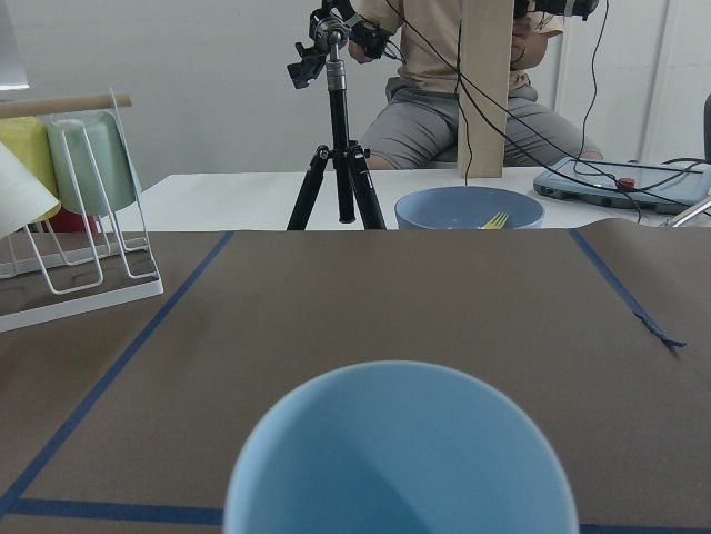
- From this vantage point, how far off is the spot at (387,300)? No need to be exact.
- Its depth is about 46 cm.
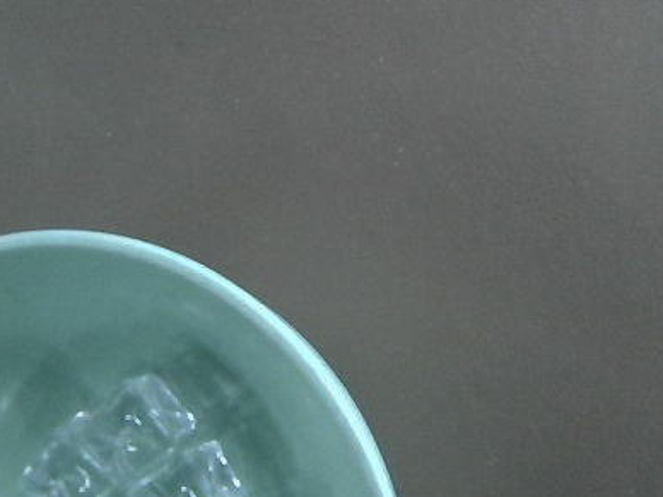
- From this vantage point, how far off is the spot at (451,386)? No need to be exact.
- Its depth is about 19 cm.
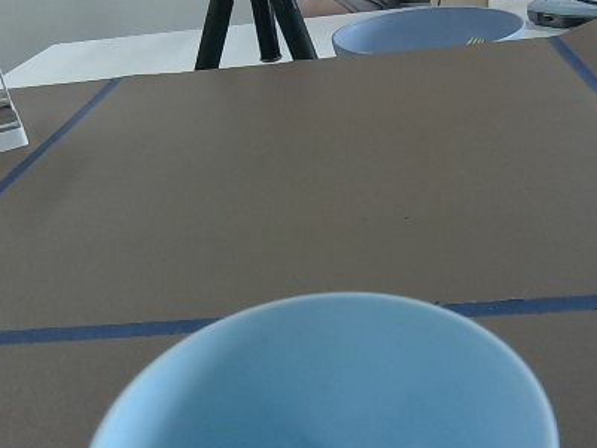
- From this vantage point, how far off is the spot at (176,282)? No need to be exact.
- Its depth is about 33 cm.
